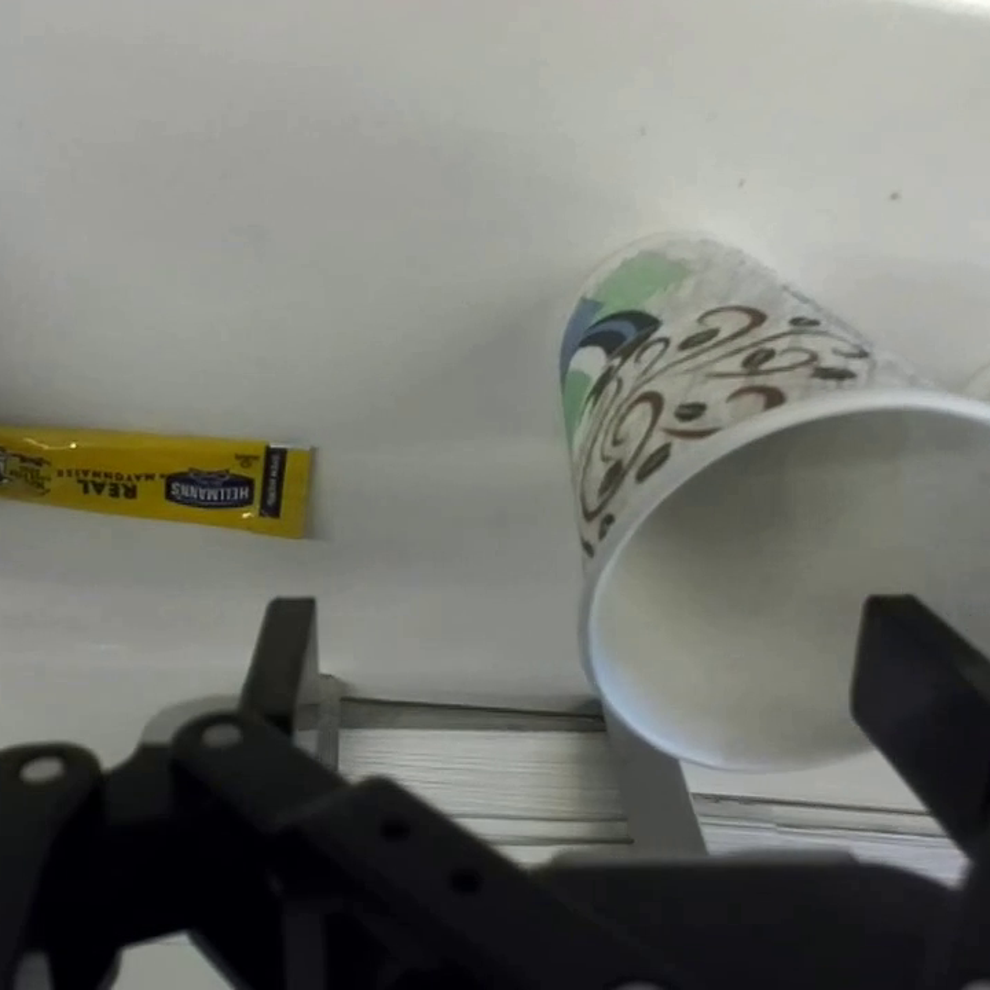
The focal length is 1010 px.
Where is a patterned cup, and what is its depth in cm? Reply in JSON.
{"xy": [736, 403], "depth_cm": 16.7}
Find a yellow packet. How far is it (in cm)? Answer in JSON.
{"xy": [186, 479], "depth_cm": 29.2}
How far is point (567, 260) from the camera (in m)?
0.264
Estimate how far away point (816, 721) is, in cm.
20.1
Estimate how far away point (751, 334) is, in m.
0.188
